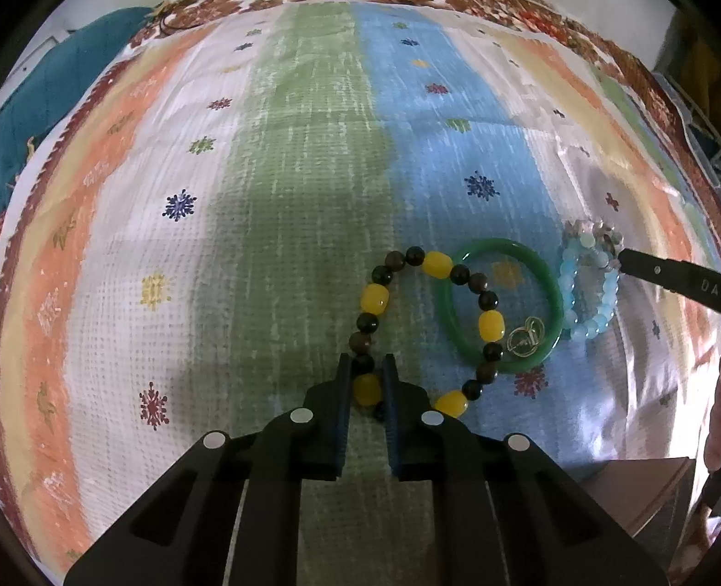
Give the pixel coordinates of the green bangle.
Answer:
(498, 305)

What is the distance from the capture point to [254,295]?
12.5 cm

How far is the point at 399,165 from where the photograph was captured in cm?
15.9

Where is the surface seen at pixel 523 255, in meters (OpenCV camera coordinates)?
(0.094, -0.022, 0.143)

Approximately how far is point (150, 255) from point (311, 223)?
96 mm

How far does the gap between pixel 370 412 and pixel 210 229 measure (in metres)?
0.124

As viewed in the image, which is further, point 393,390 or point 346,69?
point 346,69

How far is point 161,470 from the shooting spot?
0.089m

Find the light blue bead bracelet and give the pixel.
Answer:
[585,296]

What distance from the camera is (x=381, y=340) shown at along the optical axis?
0.124 metres

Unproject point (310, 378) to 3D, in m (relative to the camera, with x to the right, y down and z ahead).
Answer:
(-0.021, 0.036, 0.115)

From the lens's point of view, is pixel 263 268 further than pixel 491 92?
No

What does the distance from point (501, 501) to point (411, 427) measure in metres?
0.035

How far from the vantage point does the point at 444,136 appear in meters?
0.170

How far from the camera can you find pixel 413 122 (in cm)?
17.4

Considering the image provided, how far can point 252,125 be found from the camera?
16.8 centimetres

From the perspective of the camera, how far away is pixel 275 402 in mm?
108

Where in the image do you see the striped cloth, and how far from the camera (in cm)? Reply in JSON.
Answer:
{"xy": [279, 177], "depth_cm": 15.2}

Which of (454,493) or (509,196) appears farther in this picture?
(509,196)

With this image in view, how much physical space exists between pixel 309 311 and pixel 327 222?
0.049m

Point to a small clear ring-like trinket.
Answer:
(523, 340)
